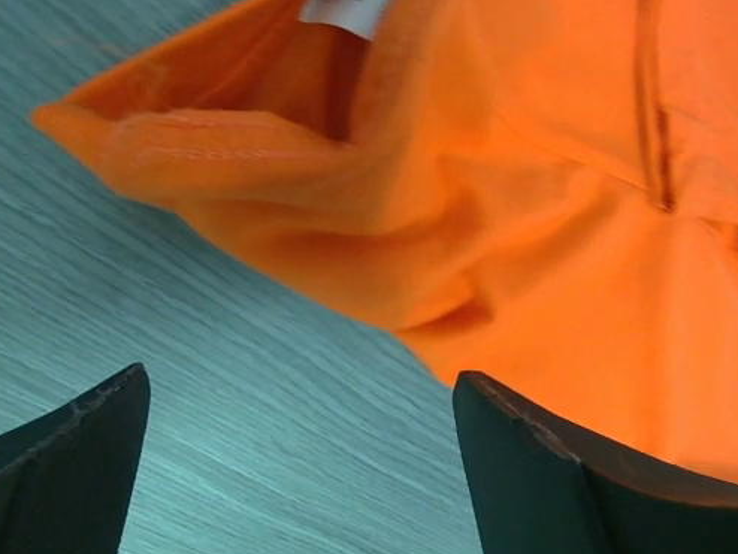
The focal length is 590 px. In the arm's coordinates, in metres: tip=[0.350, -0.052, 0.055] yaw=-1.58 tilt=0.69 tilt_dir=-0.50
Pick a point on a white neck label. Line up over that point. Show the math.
White neck label: at (350, 2)
Spot straight below the gripper: (257, 334)
Offset right in the picture ≈ 0.021 m
Offset up in the picture ≈ 0.094 m
Picture right, in the arm's axes = (cos(yaw), sin(yaw)) = (cos(-1.58), sin(-1.58)) = (-0.009, -1.000)
Picture up, in the arm's axes = (-sin(yaw), cos(yaw)) = (1.000, -0.009)
Move = offset right × picture right + offset up × picture up = 0.021 × (-0.009, -1.000) + 0.094 × (1.000, -0.009) = (0.094, -0.022) m
Goal = tip + move = (0.350, -0.052) + (0.094, -0.022) = (0.444, -0.074) m
Distance to move = √(0.094² + (-0.022)²) = 0.097 m
Already lined up (within 0.02 m)? 0.097 ≥ 0.02, so no
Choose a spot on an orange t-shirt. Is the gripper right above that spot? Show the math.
Orange t-shirt: at (535, 181)
Spot straight below the gripper: (257, 334)
Offset right in the picture ≈ 0.097 m
Offset up in the picture ≈ 0.048 m
Picture right, in the arm's axes = (cos(yaw), sin(yaw)) = (cos(-1.58), sin(-1.58)) = (-0.009, -1.000)
Picture up, in the arm's axes = (-sin(yaw), cos(yaw)) = (1.000, -0.009)
Move = offset right × picture right + offset up × picture up = 0.097 × (-0.009, -1.000) + 0.048 × (1.000, -0.009) = (0.047, -0.097) m
Goal = tip + move = (0.350, -0.052) + (0.047, -0.097) = (0.397, -0.149) m
Distance to move = √(0.047² + (-0.097)²) = 0.108 m
Lined up (within 0.02 m)? 0.108 ≥ 0.02, so no
